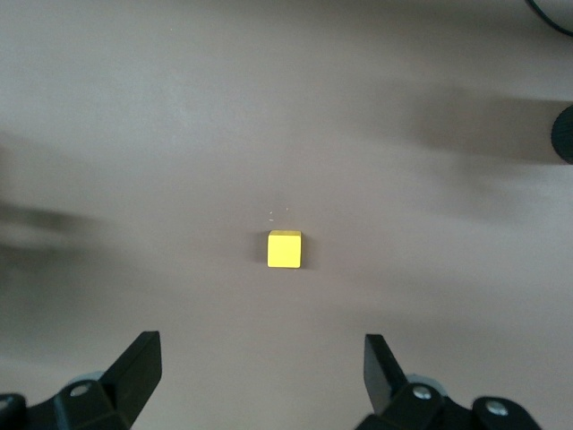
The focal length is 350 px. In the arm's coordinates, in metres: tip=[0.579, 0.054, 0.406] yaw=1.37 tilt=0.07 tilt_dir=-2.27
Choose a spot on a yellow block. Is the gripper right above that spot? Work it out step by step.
Yellow block: pixel (283, 241)
Going straight down, the gripper lands at: (293, 235)
Error right in the image ≈ -0.016 m
Error up in the image ≈ -0.007 m
Image right, in the arm's axes = (cos(yaw), sin(yaw)) = (cos(1.37), sin(1.37)) = (0.199, 0.980)
Image up, in the arm's axes = (-sin(yaw), cos(yaw)) = (-0.980, 0.199)
Move = error right · image right + error up · image up = -0.016 · (0.199, 0.980) + (-0.007) · (-0.980, 0.199) = (0.004, -0.017) m
New position = tip + move = (0.579, 0.054) + (0.004, -0.017) = (0.583, 0.037) m
Distance to move = √(0.004² + (-0.017)²) = 0.017 m
Lined up (within 0.02 m)? 0.017 < 0.02, so yes
